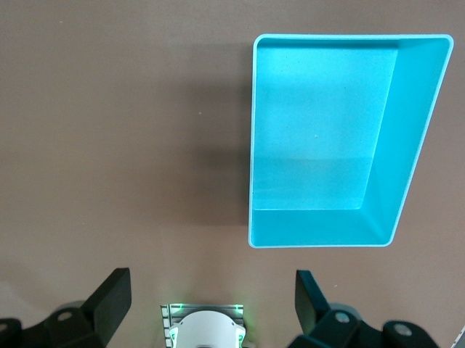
<question>According to the camera on the gripper, do we move up or down to point at the turquoise bin located at (343, 103)?</question>
<answer>The gripper should go up.</answer>
<question>For alignment with the turquoise bin located at (343, 103), is a left correction of the hand required? Reply YES or NO.</question>
<answer>NO</answer>
<question>Teleop check — nudging the hand 20 centimetres forward, would it still be short of the turquoise bin located at (343, 103)? Reply YES or NO.</question>
<answer>YES</answer>
